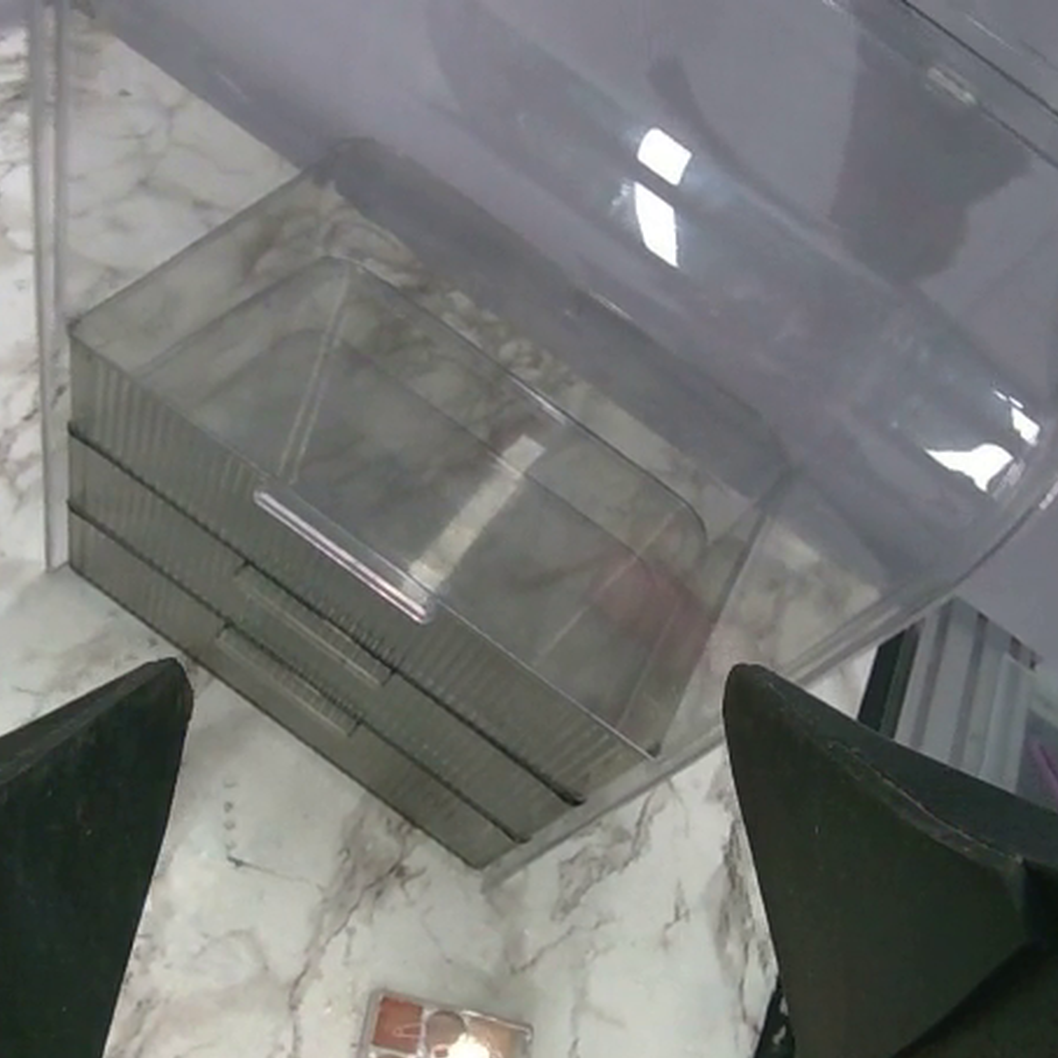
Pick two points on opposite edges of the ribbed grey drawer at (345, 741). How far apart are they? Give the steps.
Real size ≈ 23.7 cm
Endpoints: (71, 535), (498, 855)
Apparent size = √((498 − 71)² + (855 − 535)²) = 534 px
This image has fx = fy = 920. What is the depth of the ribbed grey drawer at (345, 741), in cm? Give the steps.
Distance = focal length × real size / apparent size = 920 × 23.7 / 534 = 40.8 cm
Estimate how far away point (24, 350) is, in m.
0.477
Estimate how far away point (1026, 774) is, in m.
0.595
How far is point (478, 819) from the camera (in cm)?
38.8
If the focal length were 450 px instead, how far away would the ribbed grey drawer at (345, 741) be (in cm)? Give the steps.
Distance = focal length × real size / apparent size = 450 × 23.7 / 534 = 20.0 cm
